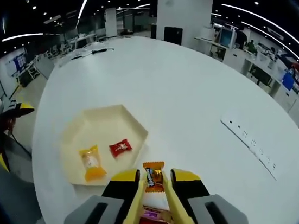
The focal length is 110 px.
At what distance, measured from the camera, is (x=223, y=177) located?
18.0 centimetres

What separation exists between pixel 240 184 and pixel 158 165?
0.726ft

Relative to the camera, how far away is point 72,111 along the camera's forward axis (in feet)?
1.085

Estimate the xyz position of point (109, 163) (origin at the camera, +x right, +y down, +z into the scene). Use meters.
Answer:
(-0.084, 0.106, 0.210)

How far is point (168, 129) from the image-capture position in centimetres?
27.8

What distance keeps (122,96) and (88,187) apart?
29.1 cm

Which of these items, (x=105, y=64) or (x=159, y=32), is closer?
(x=105, y=64)

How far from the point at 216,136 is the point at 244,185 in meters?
0.153

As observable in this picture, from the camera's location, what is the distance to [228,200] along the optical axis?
0.139 metres

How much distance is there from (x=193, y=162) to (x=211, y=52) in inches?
133.68

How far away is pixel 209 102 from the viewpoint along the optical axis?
1.164ft

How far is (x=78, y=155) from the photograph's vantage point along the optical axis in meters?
0.218

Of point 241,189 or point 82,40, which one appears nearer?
point 241,189

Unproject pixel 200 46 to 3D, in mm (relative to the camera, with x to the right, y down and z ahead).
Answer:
(1200, -1641, 2284)

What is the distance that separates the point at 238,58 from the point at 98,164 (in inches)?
90.08

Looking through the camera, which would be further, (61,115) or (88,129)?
(61,115)

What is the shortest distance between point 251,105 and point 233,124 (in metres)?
0.210

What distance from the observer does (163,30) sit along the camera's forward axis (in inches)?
94.74

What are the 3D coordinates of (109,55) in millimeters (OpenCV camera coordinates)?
(-295, -418, 738)

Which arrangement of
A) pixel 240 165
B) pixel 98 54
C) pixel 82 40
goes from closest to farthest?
1. pixel 240 165
2. pixel 98 54
3. pixel 82 40

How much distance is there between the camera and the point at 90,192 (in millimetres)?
167

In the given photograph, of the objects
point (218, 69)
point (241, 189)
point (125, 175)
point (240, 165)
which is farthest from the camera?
point (218, 69)

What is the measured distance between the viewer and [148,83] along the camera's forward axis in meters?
0.427
